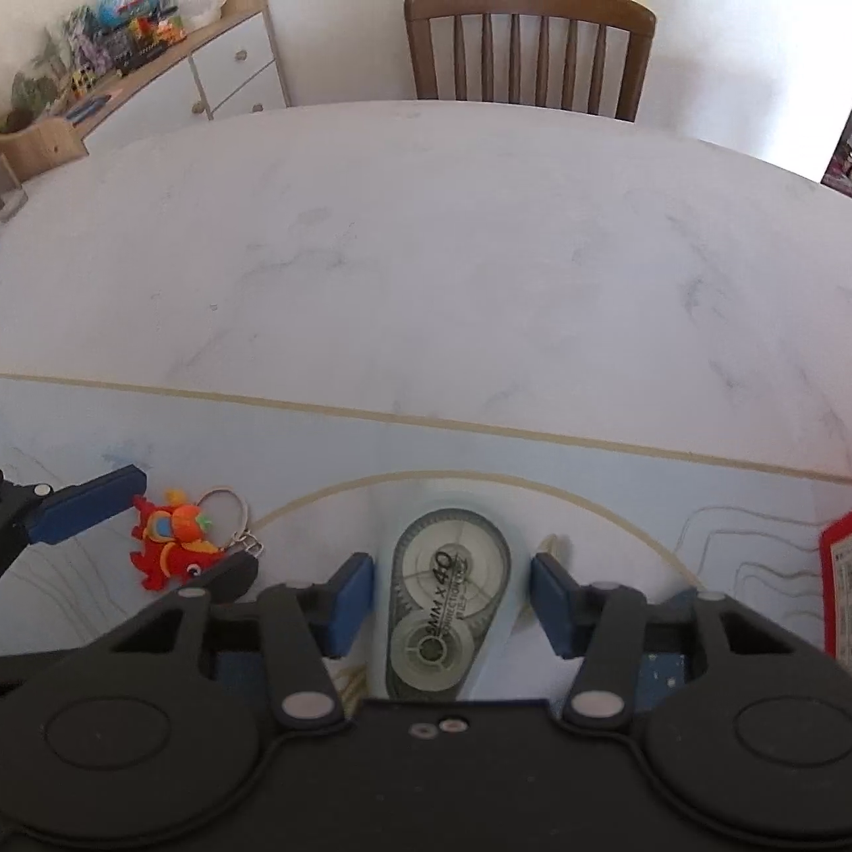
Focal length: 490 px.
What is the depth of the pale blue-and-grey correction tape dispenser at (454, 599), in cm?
13.2
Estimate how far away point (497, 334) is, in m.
0.220
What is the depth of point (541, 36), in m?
0.680
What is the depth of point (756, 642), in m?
0.071
